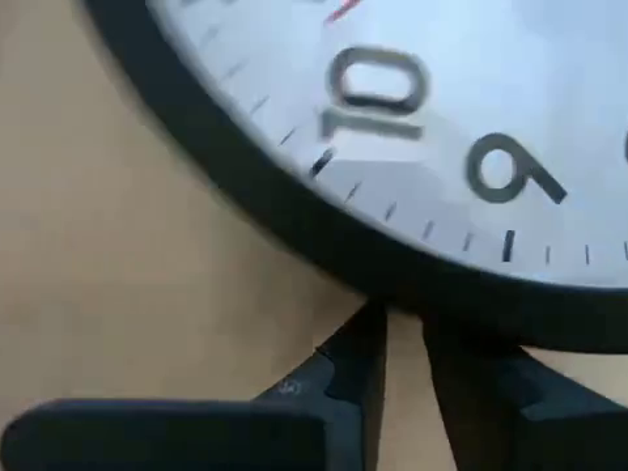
What is the depth value of the point at (x=462, y=314)?
(A) 1.2 cm
(B) 4.2 cm
(C) 2.3 cm
(D) 7.7 cm
(D)
I'm wondering how far the point at (x=170, y=283) is from the point at (x=73, y=377).
(A) 3.0 cm
(B) 8.3 cm
(C) 1.8 cm
(D) 5.0 cm
(A)
Give me the depth of the point at (x=152, y=353).
(A) 10.2 cm
(B) 32.9 cm
(C) 59.1 cm
(D) 18.3 cm
(A)
farther from camera: the point at (x=156, y=165) or the point at (x=377, y=377)?
(A) the point at (x=377, y=377)
(B) the point at (x=156, y=165)
(B)
Estimate the distance between the camera and the point at (x=170, y=283).
(A) 6.5 cm
(B) 10.3 cm
(C) 4.2 cm
(B)
Please estimate how far the point at (x=187, y=332) lies from the point at (x=152, y=353). Use cm.
0.9 cm
